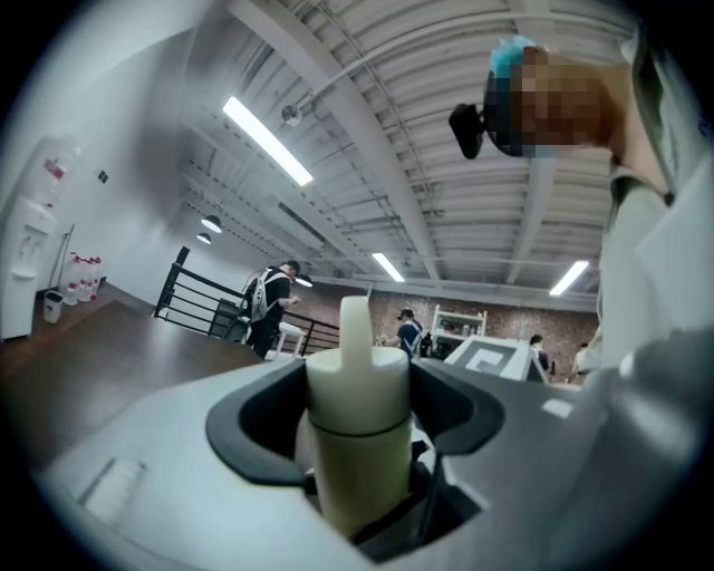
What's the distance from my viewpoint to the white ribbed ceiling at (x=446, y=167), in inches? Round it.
57
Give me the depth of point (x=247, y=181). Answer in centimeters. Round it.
252
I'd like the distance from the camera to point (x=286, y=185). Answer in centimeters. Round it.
234
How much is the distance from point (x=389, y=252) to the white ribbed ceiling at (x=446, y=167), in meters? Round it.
2.20
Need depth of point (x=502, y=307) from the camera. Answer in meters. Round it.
2.81
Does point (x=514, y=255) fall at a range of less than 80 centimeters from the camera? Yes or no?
No
